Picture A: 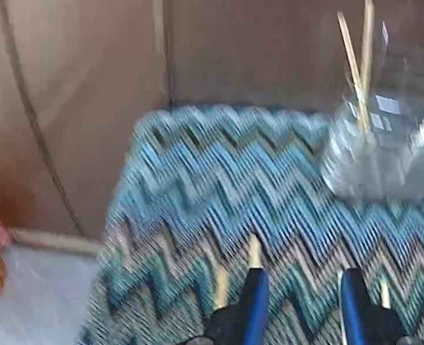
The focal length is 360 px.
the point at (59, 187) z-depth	68.7 cm
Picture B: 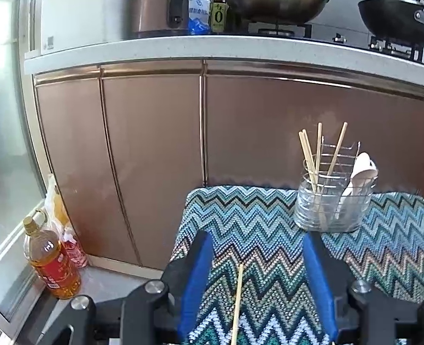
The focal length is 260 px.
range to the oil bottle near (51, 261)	71.9 cm
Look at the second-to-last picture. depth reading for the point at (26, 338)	73.2 cm
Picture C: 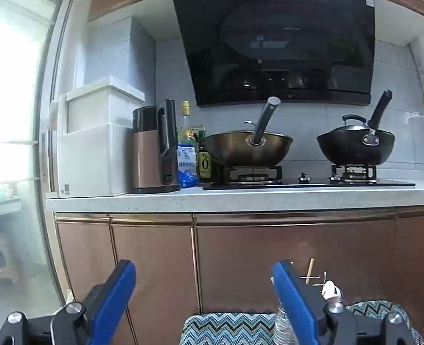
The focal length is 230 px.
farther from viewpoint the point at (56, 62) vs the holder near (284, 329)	The point at (56, 62)
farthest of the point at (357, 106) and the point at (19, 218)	The point at (357, 106)
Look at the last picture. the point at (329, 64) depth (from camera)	71.9 cm
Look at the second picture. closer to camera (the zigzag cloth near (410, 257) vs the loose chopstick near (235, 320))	The loose chopstick
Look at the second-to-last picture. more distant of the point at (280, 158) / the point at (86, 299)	The point at (280, 158)
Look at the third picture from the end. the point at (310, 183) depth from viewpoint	38.2 cm
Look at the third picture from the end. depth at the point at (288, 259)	31.8 cm
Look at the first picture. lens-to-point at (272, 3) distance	37.7 cm
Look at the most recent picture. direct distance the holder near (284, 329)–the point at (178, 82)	118.4 cm
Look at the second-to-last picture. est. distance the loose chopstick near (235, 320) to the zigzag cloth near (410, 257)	34.8 cm
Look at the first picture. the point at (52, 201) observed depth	72.5 cm
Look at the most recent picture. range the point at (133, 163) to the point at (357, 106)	111.1 cm
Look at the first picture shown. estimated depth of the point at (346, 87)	43.6 cm
